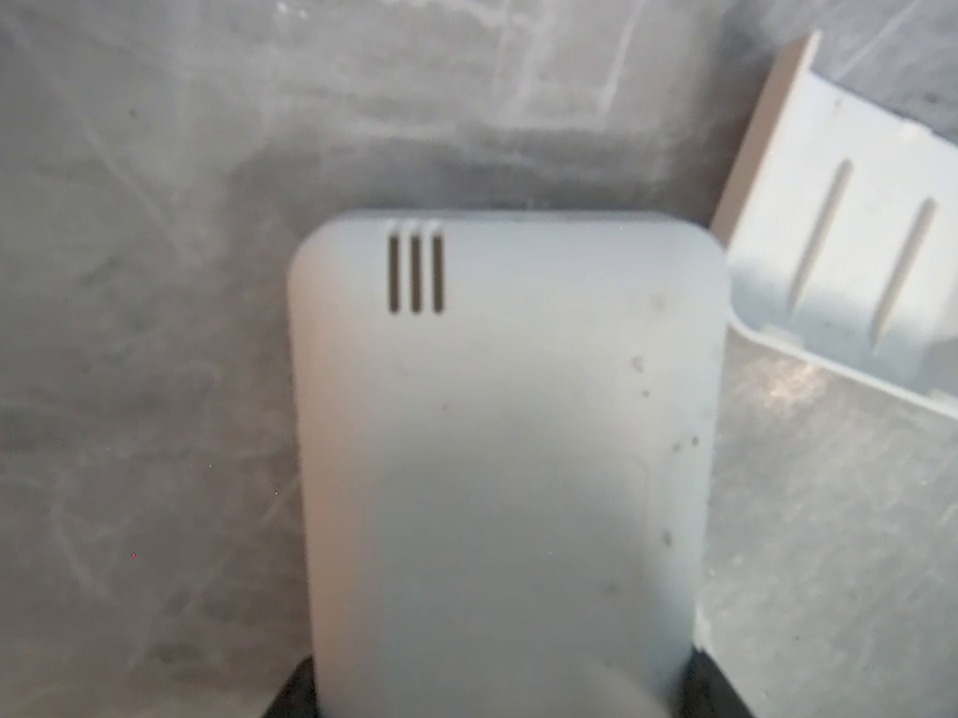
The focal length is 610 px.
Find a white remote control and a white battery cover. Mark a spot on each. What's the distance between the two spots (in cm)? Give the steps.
White remote control: pixel (507, 469), depth: about 7.4 cm
White battery cover: pixel (909, 261), depth: about 9.8 cm
Difference across the image: about 7.0 cm
Depth difference = 9.8 - 7.4 = 2.4 cm
Total distance = sqrt(difference across the image^2 + depth difference^2) = sqrt(7.0^2 + 2.4^2) = 7.4 cm
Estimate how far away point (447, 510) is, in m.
0.074
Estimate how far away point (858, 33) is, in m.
0.090
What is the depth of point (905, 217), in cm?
9.6
